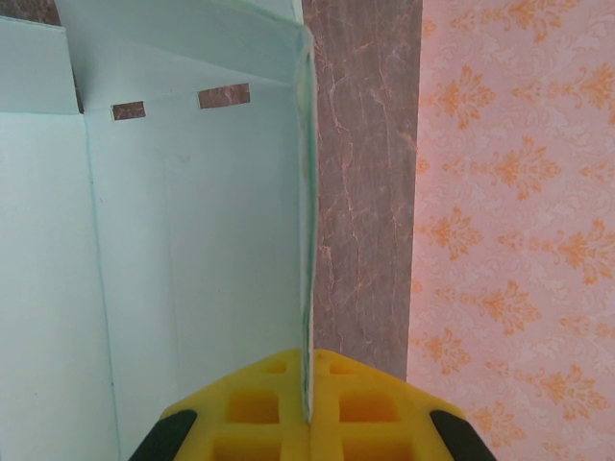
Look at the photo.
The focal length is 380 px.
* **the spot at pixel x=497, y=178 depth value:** 370 mm
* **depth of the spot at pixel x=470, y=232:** 397 mm
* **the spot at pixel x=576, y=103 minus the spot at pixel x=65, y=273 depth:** 171 mm
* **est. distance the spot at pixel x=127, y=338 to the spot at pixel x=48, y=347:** 29 mm
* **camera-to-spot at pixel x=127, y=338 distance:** 166 mm
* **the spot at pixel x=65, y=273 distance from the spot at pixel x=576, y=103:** 388 mm
